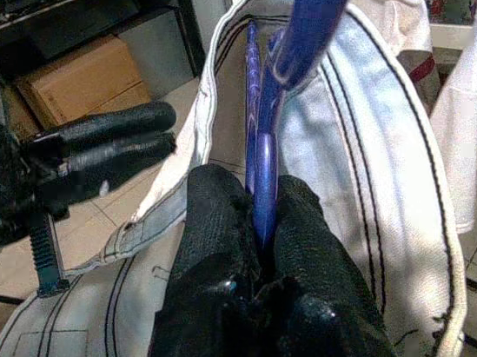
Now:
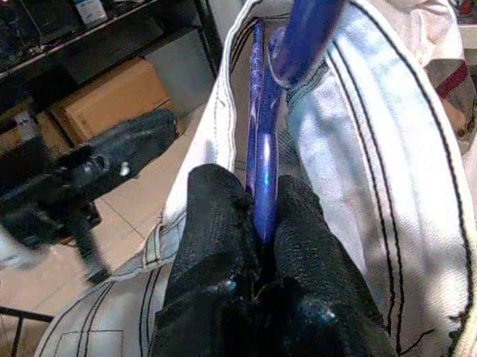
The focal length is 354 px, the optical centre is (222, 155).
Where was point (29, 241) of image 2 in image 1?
moved
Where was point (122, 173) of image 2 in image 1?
moved
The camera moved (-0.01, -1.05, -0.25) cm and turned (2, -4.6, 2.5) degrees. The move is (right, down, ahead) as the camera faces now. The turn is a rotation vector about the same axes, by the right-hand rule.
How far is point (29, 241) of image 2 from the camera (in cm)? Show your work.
Match in image 1: it moved, so can't triangulate
Depth ≈ 20.3 cm
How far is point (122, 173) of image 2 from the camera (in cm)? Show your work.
Match in image 1: it moved, so can't triangulate
Depth ≈ 21.9 cm
